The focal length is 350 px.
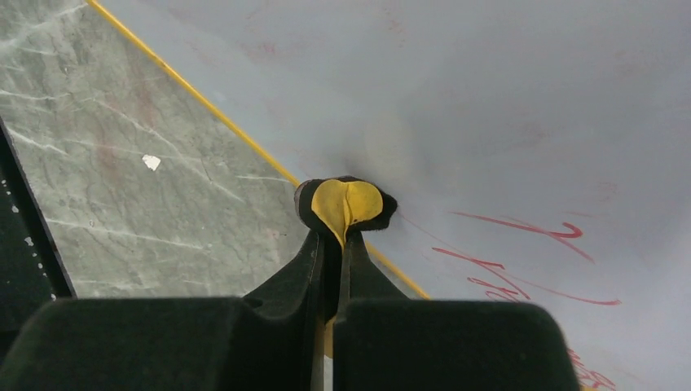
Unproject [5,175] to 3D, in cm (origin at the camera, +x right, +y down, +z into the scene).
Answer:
(-19.9, -1.1, 20.1)

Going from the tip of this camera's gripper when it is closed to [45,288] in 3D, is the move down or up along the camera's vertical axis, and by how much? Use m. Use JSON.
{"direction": "down", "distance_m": 0.040}

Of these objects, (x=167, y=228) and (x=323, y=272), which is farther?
(x=167, y=228)

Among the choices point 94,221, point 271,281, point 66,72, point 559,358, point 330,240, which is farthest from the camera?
point 94,221

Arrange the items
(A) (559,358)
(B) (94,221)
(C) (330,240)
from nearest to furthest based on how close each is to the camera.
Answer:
(A) (559,358) → (C) (330,240) → (B) (94,221)

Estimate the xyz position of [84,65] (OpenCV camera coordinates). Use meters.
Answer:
(-0.144, -0.069, 0.189)

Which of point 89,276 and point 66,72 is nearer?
point 66,72

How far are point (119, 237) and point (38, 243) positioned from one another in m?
0.05

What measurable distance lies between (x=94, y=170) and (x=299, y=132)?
12.1 centimetres

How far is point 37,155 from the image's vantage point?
0.653ft

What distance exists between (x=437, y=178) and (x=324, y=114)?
2.93 inches

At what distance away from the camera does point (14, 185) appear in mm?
203

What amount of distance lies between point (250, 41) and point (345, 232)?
0.413 feet

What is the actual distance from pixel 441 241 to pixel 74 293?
23.2cm

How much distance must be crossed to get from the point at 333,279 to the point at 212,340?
0.199ft

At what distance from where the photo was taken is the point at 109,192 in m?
0.21

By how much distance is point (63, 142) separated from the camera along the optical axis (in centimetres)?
19.8

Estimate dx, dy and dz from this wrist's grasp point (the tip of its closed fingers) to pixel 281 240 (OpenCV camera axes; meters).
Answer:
(-0.038, 0.010, 0.068)

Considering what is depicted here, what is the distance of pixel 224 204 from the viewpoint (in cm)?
21.1

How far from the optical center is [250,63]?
0.19 m

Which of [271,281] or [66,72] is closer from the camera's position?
[271,281]

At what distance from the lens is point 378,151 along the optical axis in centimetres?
20.3

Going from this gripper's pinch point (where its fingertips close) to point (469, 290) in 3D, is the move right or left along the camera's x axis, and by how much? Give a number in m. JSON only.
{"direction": "right", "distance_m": 0.078}

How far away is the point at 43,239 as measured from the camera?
21.2 cm

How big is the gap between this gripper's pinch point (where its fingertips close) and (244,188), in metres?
0.09

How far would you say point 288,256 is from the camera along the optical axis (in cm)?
22.0

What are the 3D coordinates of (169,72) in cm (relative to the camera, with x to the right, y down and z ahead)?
(-10.0, -6.6, 19.1)
